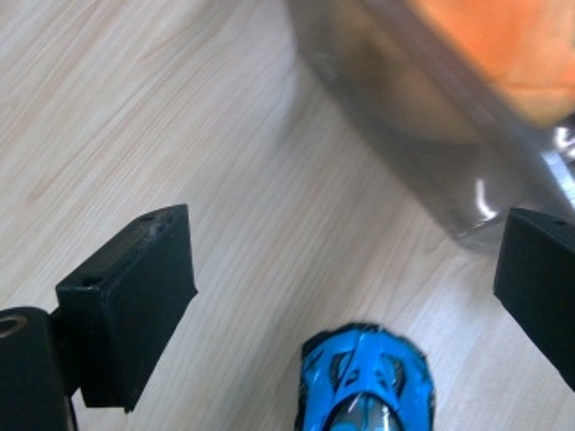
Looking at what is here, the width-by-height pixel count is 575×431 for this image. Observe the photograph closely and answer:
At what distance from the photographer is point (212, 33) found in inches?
10.72

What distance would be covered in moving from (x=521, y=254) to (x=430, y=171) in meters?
0.156

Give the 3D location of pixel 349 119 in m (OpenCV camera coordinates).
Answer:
(0.040, -0.061, 0.247)

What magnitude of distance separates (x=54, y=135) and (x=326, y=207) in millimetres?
184

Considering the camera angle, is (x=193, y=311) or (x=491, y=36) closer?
(x=491, y=36)

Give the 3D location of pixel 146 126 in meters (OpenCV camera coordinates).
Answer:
(-0.091, -0.058, 0.259)

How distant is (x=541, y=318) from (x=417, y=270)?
5.62 inches

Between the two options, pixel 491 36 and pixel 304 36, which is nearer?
pixel 491 36

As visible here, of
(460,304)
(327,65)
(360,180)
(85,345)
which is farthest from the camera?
(327,65)

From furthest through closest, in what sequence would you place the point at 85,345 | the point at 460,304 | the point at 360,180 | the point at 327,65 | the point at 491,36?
the point at 327,65
the point at 360,180
the point at 460,304
the point at 491,36
the point at 85,345

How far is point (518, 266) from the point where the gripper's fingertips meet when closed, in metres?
0.046

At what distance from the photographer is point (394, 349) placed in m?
0.194

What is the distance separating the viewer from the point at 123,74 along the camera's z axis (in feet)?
0.887

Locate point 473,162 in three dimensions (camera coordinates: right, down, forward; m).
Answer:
(0.115, -0.033, 0.234)

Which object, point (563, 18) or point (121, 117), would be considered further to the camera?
point (121, 117)

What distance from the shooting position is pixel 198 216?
9.47 inches

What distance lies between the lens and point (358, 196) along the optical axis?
0.770 feet

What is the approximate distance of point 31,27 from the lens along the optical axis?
0.287 m

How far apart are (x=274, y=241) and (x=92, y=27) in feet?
0.667

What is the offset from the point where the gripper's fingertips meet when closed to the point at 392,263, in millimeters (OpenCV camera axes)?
(45, 20, 111)

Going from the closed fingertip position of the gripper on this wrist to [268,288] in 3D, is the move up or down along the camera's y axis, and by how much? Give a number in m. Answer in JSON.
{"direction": "down", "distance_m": 0.034}

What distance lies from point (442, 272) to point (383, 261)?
0.034 m

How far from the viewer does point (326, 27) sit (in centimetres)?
26.6

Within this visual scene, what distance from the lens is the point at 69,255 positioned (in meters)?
0.242

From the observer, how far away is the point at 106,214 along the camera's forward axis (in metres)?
0.246

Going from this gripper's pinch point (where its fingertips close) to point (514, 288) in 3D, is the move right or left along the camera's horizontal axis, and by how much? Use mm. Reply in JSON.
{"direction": "right", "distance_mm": 38}

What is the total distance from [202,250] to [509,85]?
0.179m
